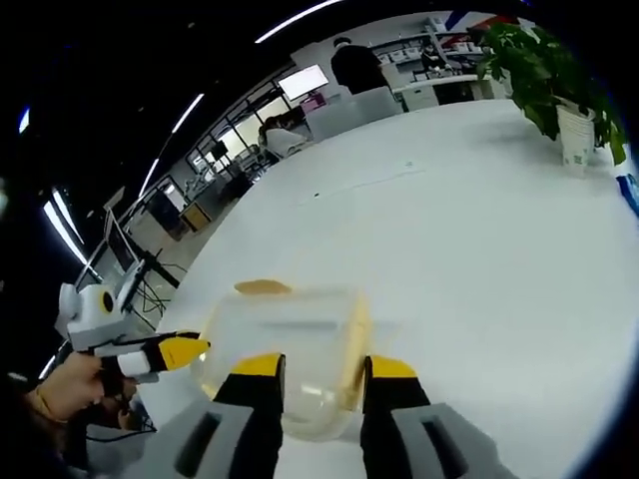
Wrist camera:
Estimate depth: the point at (x=159, y=157).
1. 366.3 cm 2. 624.6 cm 3. 214.8 cm
=> 1
Which lies at the greater depth: the point at (x=313, y=88) or the point at (x=443, y=231)?
1. the point at (x=443, y=231) 2. the point at (x=313, y=88)
=> 2
Looking at this photo, what's the depth of the point at (x=494, y=256)?
1. 30.0 cm 2. 8.4 cm 3. 15.9 cm 4. 4.4 cm
=> 3
